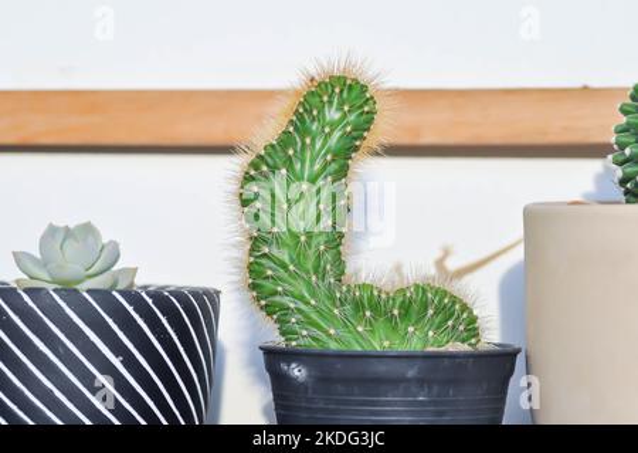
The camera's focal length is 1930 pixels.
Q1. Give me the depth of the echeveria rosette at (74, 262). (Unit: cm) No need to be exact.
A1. 78 centimeters, roughly.

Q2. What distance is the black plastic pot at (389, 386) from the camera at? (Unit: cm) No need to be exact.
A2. About 73 centimeters from the camera.

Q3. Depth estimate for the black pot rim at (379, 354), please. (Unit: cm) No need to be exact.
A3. 73 centimeters.

